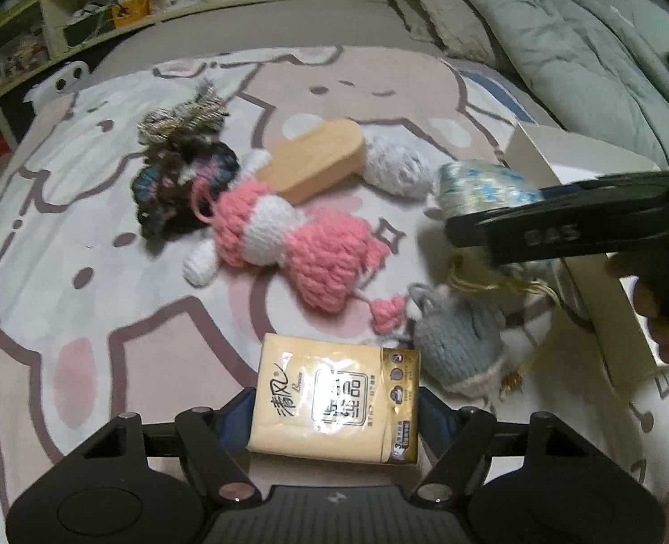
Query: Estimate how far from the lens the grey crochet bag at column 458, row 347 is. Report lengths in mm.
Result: 165
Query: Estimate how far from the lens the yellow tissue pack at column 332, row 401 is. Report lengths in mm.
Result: 122
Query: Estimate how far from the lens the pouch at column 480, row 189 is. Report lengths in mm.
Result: 183
